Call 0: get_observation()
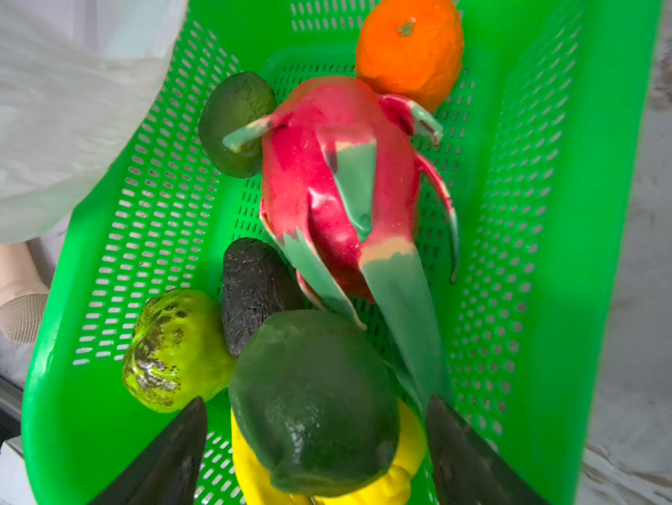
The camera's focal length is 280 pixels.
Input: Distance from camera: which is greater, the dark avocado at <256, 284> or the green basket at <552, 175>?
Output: The dark avocado.
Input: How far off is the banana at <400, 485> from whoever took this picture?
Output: 130 mm.
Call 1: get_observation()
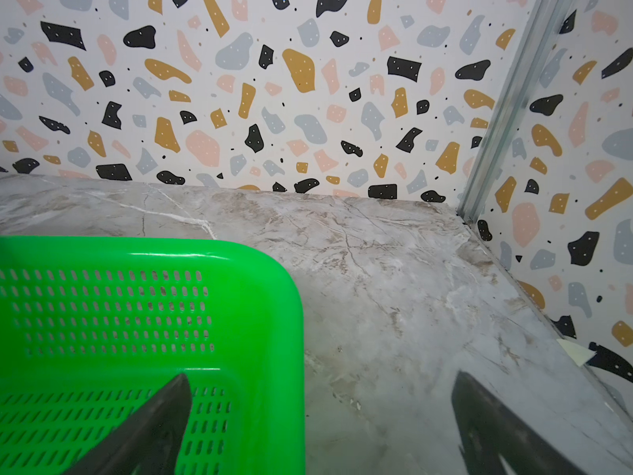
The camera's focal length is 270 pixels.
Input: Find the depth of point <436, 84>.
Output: 411 mm.
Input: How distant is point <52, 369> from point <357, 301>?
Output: 252 mm.
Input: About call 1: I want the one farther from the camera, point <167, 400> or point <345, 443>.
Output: Point <345, 443>.
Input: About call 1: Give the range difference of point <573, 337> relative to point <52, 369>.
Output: 116 mm.
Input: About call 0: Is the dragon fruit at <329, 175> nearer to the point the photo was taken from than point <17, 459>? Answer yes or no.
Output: Yes.
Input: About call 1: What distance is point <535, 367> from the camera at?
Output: 237 mm.
